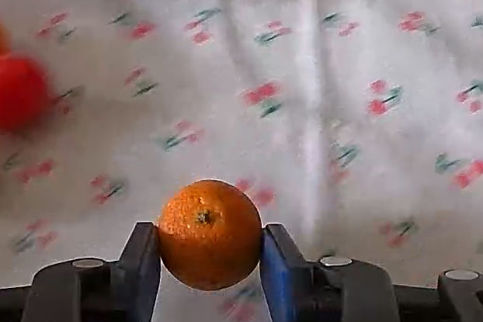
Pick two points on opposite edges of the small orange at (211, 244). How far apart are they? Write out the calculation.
Real span ≈ 2.9 cm
Endpoints: (202, 180), (218, 290)
Span in pixels = sqrt((218 - 202)^2 + (290 - 180)^2) = 111 px
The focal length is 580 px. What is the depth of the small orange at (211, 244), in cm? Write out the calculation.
Distance from the camera = focal length * real span / span in pixels = 580 * 2.9 / 111 = 15.2 cm
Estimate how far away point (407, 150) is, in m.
0.199
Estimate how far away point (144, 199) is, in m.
0.197
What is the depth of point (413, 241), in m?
0.178
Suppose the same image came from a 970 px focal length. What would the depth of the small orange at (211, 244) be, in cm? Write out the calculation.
Distance from the camera = focal length * real span / span in pixels = 970 * 2.9 / 111 = 25.3 cm
